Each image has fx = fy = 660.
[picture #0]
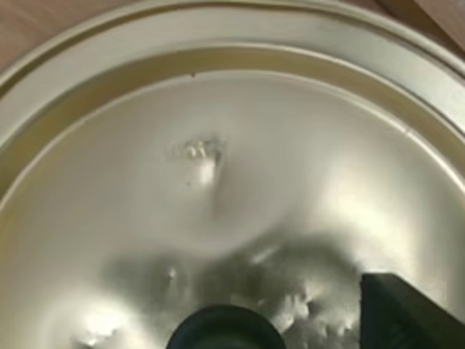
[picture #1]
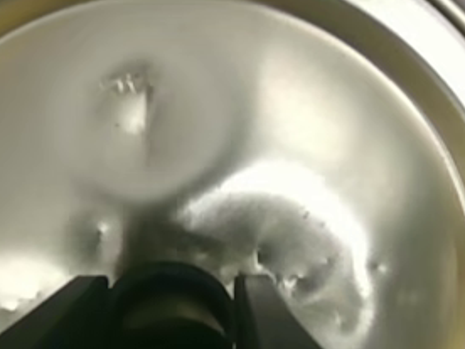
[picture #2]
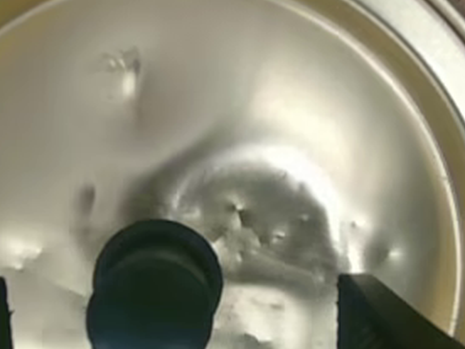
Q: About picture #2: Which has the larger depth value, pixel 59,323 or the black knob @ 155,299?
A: pixel 59,323
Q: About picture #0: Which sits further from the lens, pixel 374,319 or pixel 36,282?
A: pixel 36,282
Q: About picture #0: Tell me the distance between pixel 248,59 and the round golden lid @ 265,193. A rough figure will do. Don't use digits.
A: three centimetres
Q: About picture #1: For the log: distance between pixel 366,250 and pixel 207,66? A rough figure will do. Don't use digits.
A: five centimetres
